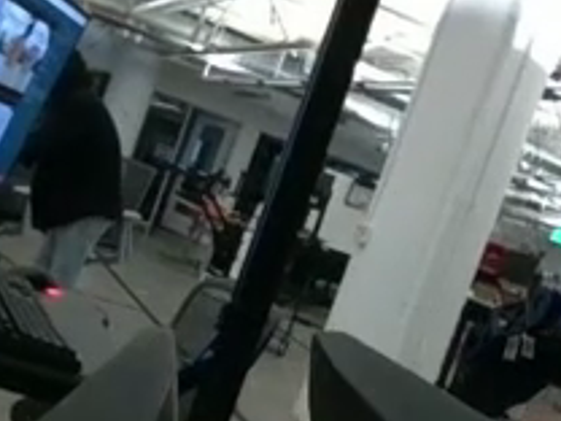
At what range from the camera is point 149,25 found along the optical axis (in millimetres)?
4536

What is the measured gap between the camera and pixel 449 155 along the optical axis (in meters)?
3.608

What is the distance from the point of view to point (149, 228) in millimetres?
4576

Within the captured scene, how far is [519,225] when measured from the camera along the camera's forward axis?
15.645ft

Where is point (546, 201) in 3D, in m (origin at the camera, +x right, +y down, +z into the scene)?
(1.359, -0.049, 4.766)

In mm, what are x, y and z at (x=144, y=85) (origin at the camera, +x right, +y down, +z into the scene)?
(-731, -663, 4572)

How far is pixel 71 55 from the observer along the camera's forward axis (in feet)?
4.606

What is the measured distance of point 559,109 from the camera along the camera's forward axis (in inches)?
185.18

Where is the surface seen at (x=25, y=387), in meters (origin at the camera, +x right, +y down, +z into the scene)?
(-0.315, 0.217, 1.042)

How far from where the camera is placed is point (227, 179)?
4637mm

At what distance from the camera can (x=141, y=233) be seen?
454.4 centimetres

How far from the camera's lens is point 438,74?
12.080 feet

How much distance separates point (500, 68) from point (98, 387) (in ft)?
11.952
